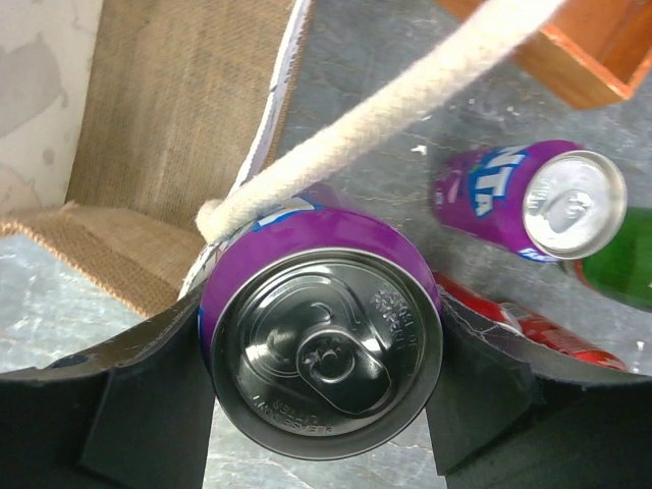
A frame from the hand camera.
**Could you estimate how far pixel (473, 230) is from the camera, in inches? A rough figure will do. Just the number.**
10

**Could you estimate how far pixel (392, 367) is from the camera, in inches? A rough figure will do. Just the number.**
4

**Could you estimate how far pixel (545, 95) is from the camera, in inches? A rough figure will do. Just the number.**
12

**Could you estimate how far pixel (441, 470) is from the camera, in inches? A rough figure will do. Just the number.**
5

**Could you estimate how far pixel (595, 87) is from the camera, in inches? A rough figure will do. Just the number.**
10

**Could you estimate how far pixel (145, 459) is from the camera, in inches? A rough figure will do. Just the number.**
3

